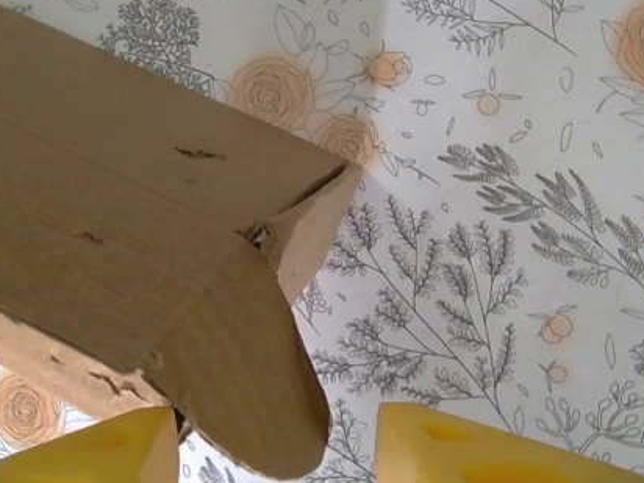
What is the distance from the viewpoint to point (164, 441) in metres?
0.085

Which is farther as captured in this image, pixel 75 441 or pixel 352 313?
pixel 352 313

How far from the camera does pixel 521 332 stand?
0.271m

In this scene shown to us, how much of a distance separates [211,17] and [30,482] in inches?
9.96

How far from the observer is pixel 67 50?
0.861 feet

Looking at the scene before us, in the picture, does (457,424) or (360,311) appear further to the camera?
(360,311)

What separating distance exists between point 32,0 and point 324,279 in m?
0.205

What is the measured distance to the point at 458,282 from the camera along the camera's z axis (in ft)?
0.896

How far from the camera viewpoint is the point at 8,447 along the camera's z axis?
298 millimetres

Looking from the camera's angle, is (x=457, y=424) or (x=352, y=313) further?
(x=352, y=313)

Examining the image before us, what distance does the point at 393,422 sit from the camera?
0.087 metres

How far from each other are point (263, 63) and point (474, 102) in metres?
0.097

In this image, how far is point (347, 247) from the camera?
27.8 cm

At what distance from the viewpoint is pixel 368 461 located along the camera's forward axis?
0.912ft

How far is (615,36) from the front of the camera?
0.265 metres

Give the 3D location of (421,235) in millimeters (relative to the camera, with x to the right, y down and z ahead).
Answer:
(43, -3, 275)

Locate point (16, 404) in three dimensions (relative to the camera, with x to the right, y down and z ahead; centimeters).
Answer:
(-15.3, 8.1, 29.7)

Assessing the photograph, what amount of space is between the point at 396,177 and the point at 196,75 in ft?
0.349

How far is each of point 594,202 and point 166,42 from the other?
8.15 inches

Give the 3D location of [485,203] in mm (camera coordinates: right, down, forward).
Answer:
(70, -17, 271)
